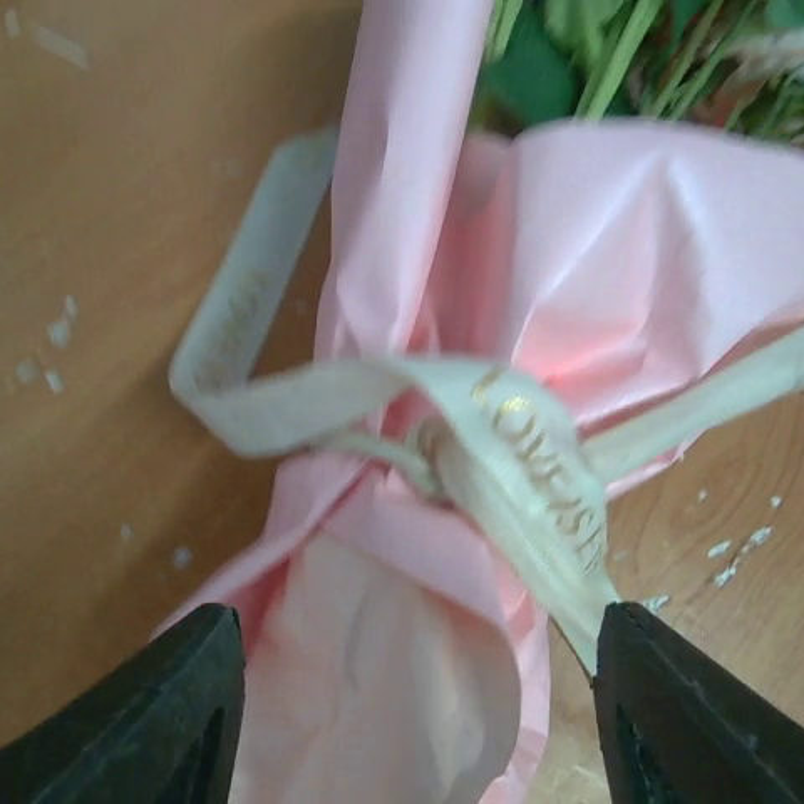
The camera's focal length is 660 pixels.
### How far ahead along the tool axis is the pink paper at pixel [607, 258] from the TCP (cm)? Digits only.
8.6

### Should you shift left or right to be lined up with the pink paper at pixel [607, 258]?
right

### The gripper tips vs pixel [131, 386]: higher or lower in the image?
lower

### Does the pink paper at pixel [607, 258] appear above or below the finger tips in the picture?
above

